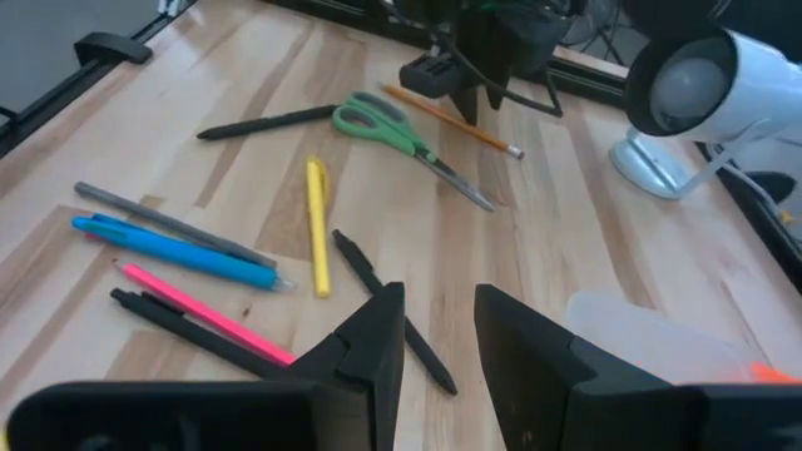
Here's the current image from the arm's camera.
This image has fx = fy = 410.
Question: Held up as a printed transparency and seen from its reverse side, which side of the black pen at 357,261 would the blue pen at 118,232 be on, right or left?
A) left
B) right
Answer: B

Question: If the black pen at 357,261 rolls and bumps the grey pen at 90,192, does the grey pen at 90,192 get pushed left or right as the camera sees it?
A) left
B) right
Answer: A

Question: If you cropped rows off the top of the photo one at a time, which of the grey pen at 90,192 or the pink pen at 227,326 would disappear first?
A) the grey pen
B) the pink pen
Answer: A

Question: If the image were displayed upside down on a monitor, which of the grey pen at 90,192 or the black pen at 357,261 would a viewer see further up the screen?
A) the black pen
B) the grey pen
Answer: A

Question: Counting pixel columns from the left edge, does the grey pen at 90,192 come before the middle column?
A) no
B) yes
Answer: B

